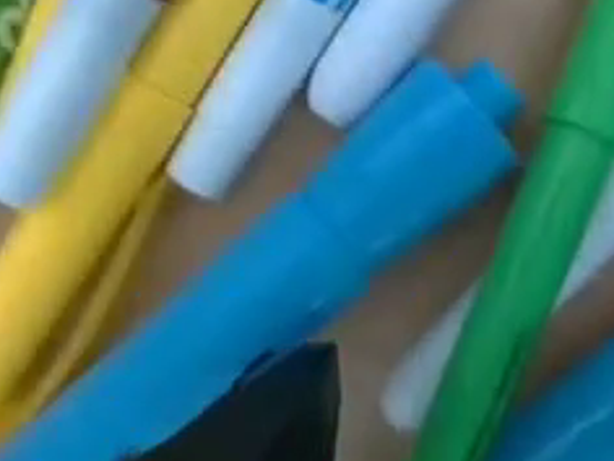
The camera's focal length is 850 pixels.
So how far away from us is the spot at [248, 360] in this picture? (Unit: m)
0.112m

what is distance of the spot at [290, 287] to the camera
(Unit: m)
0.109m

Let me check the distance from the spot at [464, 144] to the spot at [537, 355]. (Unit: m)
0.041m

